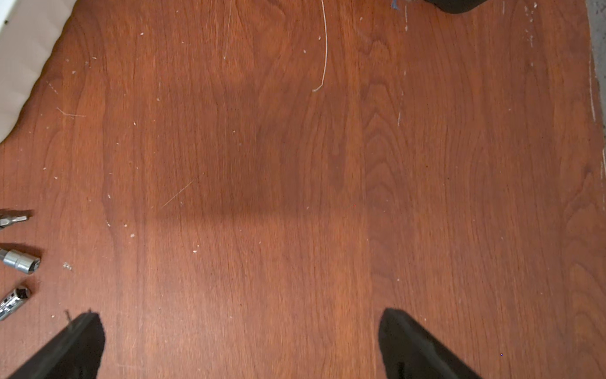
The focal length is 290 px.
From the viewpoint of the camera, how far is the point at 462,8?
0.249m

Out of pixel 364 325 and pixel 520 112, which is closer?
pixel 364 325

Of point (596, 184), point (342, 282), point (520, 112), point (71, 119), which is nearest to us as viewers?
point (71, 119)

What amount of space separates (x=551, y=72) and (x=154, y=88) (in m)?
0.335

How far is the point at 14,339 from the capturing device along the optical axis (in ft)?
0.548

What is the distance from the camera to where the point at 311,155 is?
22.7 centimetres

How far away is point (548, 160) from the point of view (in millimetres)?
293

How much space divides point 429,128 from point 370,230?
91 mm

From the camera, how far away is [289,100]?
0.729 ft

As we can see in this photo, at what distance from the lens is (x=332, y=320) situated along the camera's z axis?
0.231 metres

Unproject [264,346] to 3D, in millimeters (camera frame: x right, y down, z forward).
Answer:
(-29, 102, 216)

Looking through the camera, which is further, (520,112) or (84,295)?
(520,112)

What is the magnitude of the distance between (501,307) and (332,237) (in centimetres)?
14.8

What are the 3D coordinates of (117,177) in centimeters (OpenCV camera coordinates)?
(-13.0, -0.8, 18.6)

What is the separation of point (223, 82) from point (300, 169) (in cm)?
8.4

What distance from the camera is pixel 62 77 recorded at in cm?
17.3

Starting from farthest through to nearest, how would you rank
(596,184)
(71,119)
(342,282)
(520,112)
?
(596,184) > (520,112) > (342,282) > (71,119)

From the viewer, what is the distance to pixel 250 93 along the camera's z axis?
21.3 cm

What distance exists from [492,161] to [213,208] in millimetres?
229

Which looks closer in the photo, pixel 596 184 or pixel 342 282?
pixel 342 282

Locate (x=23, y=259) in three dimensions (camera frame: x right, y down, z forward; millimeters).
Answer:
(-178, 43, 161)

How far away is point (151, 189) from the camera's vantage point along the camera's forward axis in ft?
0.632

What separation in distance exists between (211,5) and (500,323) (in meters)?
0.320
